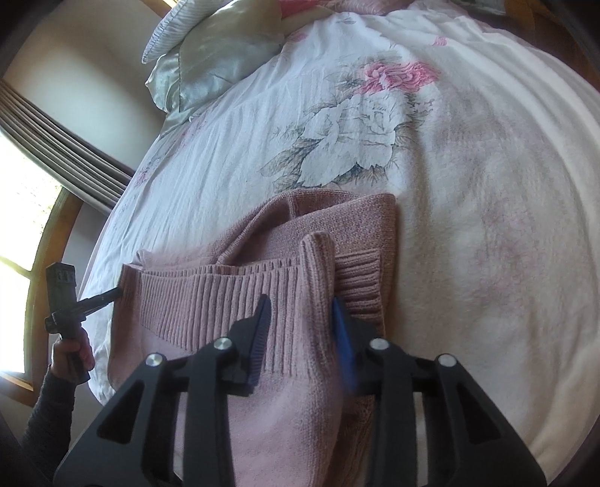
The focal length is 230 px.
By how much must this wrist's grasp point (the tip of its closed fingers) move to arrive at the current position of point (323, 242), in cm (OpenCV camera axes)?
(1.3, -3.8, 1.3)

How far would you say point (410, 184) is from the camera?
169 millimetres

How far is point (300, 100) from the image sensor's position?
0.31m

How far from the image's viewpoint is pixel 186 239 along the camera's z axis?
314 millimetres

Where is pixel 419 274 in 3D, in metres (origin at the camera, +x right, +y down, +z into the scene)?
(0.084, 0.020, 0.146)

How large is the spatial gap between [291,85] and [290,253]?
33.6 centimetres

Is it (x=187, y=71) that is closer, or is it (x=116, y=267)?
(x=116, y=267)

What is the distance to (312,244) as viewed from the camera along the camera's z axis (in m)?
0.14

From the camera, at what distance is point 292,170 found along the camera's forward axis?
25.3 centimetres

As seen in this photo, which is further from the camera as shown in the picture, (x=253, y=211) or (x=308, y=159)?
(x=308, y=159)

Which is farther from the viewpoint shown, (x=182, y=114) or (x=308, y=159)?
(x=182, y=114)

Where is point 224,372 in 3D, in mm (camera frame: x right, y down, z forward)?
(-26, 44, 67)

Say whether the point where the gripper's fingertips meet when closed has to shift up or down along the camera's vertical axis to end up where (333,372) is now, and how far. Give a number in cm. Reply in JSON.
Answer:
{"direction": "down", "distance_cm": 3.2}

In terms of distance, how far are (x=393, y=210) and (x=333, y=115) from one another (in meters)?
0.17

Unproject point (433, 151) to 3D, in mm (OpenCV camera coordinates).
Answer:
(118, -84, 168)

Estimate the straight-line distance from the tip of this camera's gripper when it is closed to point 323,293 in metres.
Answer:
0.02

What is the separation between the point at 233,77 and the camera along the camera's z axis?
0.59 m

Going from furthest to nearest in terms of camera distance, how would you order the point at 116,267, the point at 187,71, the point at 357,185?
the point at 187,71, the point at 116,267, the point at 357,185

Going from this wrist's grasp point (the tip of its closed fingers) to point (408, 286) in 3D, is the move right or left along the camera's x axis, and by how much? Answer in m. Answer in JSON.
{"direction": "right", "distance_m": 0.074}

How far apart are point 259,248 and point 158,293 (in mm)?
163

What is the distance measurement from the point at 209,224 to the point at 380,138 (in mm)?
241

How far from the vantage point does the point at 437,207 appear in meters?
0.15

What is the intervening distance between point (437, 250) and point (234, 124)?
41.4 centimetres

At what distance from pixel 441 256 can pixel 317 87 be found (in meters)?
0.31

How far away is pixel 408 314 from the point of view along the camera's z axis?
5.48 inches

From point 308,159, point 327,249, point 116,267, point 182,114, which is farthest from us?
point 182,114

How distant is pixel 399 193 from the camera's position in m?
0.17
